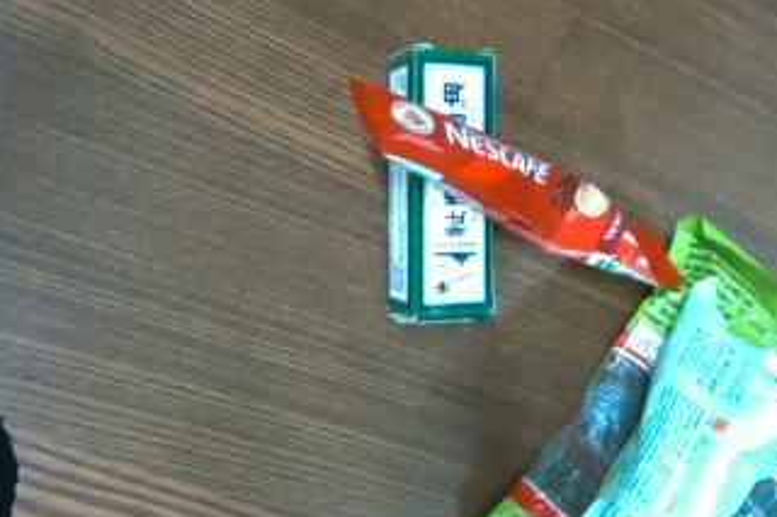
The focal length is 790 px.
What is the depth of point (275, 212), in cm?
28.3
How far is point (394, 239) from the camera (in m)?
0.286
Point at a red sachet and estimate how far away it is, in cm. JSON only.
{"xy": [532, 197], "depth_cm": 28.3}
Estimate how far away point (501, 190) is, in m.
0.277
